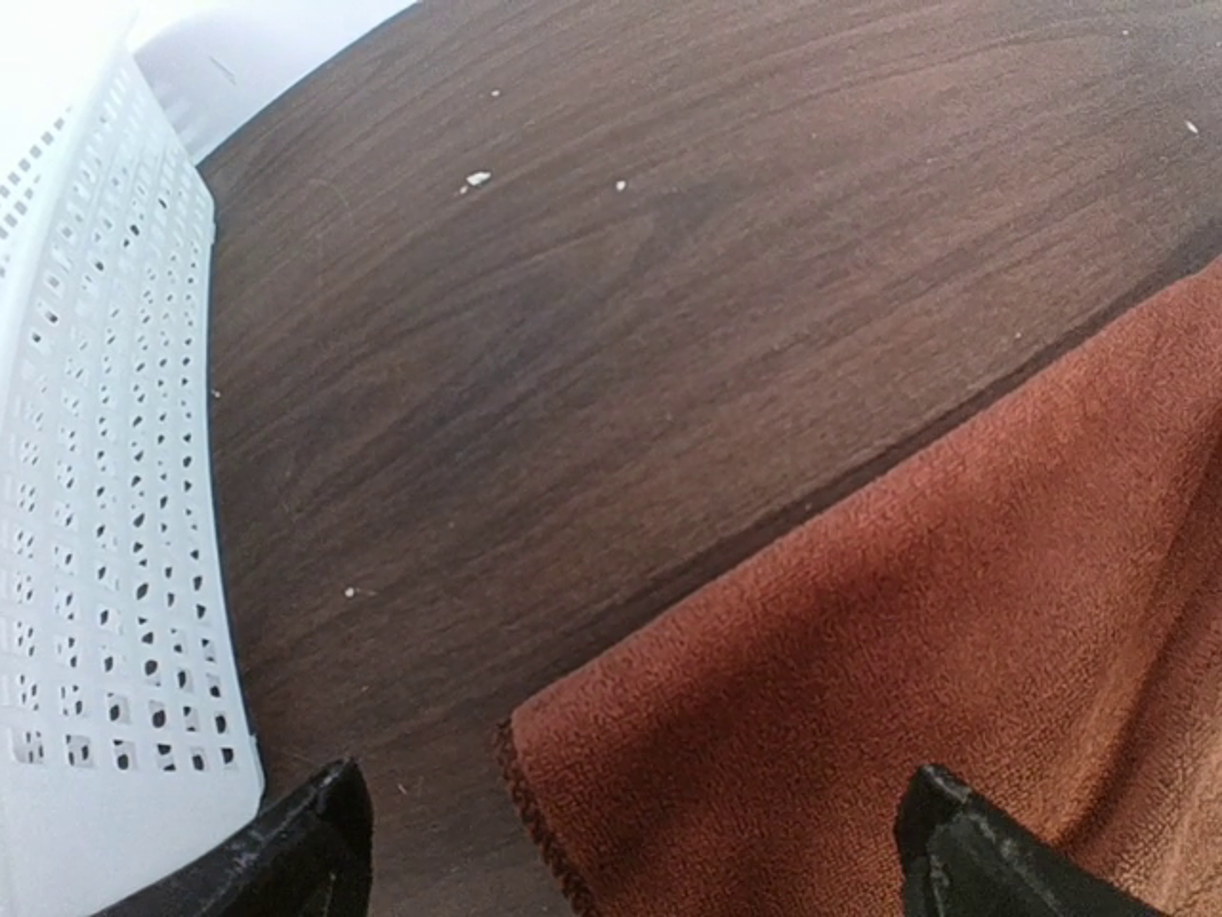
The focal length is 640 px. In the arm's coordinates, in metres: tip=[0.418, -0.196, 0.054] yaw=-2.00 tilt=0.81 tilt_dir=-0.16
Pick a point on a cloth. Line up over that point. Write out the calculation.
Cloth: pixel (999, 616)
Spot straight below the gripper: (671, 789)
Error right in the picture ≈ 0.068 m
Error up in the picture ≈ 0.031 m
Picture right, in the arm's axes = (cos(yaw), sin(yaw)) = (cos(-2.00), sin(-2.00)) = (-0.416, -0.909)
Picture up, in the arm's axes = (-sin(yaw), cos(yaw)) = (0.909, -0.416)
Move = error right × picture right + error up × picture up = 0.068 × (-0.416, -0.909) + 0.031 × (0.909, -0.416) = (0.000, -0.075) m
Target = tip + move = (0.418, -0.196) + (0.000, -0.075) = (0.418, -0.271) m
Length of the move = √(0.000² + (-0.075)²) = 0.075 m
Lined up before the move (within 0.02 m)? 0.075 ≥ 0.02, so no
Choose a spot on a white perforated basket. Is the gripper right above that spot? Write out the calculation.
White perforated basket: pixel (128, 765)
Spot straight below the gripper: (671, 789)
Error right in the picture ≈ -0.106 m
Error up in the picture ≈ -0.007 m (measured parallel to the ground, though from here the point appears above the landing spot)
Picture right, in the arm's axes = (cos(yaw), sin(yaw)) = (cos(-2.00), sin(-2.00)) = (-0.416, -0.909)
Picture up, in the arm's axes = (-sin(yaw), cos(yaw)) = (0.909, -0.416)
Move = error right × picture right + error up × picture up = -0.106 × (-0.416, -0.909) + (-0.007) × (0.909, -0.416) = (0.038, 0.099) m
Target = tip + move = (0.418, -0.196) + (0.038, 0.099) = (0.456, -0.097) m
Length of the move = √(0.038² + 0.099²) = 0.106 m
Lined up (within 0.02 m)? 0.106 ≥ 0.02, so no
